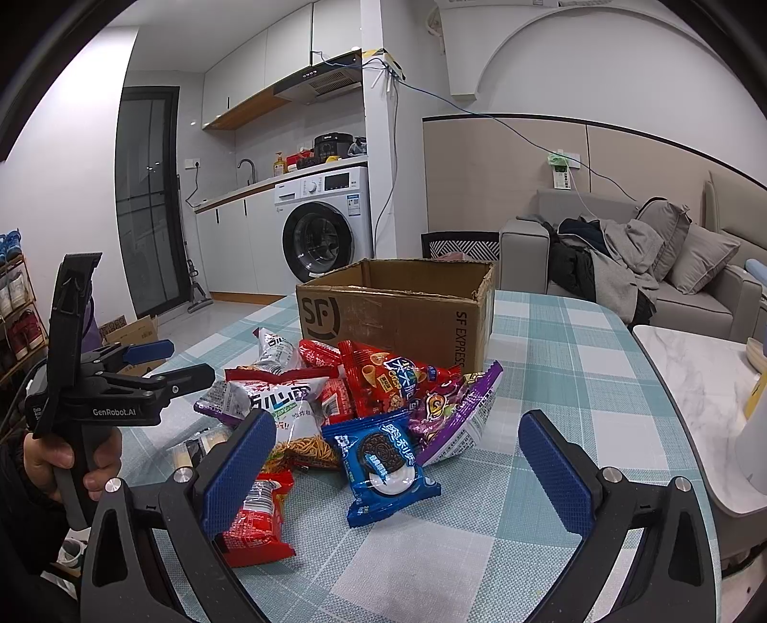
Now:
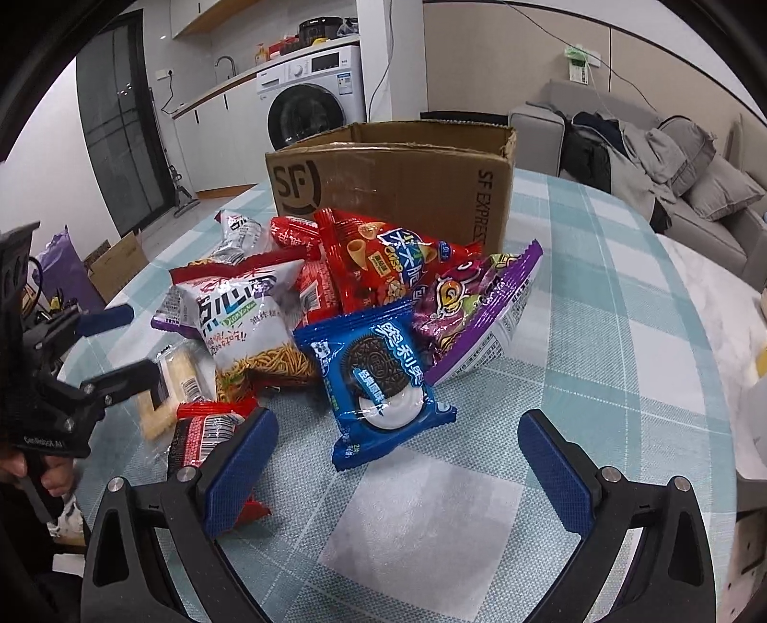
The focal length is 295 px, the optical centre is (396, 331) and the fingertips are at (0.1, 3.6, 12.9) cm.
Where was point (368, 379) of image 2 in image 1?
[376, 461]
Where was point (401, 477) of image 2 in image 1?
[399, 533]
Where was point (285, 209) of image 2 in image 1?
[310, 333]
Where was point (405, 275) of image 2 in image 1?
[403, 391]
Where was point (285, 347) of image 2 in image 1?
[316, 437]
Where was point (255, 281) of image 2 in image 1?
[296, 388]
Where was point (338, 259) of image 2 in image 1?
[355, 379]
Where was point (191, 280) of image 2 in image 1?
[242, 380]
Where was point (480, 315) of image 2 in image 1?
[455, 417]
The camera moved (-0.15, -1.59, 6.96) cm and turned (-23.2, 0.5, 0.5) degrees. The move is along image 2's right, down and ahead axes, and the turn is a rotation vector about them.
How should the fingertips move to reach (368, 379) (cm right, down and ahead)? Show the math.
Match in image 1: (376, 461)
Lens distortion: too large to triangulate
Depth by eye ≈ 13.4 cm
Right of the camera = (x - centre x) · depth / focal length = (368 - 396) · 13.4 / 295 = -1.3 cm
Down from the camera = (y - centre y) · depth / focal length = (379 - 331) · 13.4 / 295 = 2.2 cm
From the fingertips = (right, down, depth) - fingertips = (-1.3, 2.2, 13.4) - (0.1, 3.6, 12.9) = (-1.4, -1.4, 0.5) cm
Between the fingers? maybe
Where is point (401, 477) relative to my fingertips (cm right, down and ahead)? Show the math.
Match in image 1: (399, 533)
Lens distortion: too large to triangulate
Depth by eye ≈ 14.5 cm
Right of the camera ≈ 0.3 cm
Down from the camera ≈ 7.9 cm
From the fingertips = (right, down, depth) - fingertips = (0.3, 7.9, 14.5) - (0.1, 3.6, 12.9) = (0.2, 4.3, 1.6) cm
Between the fingers? no
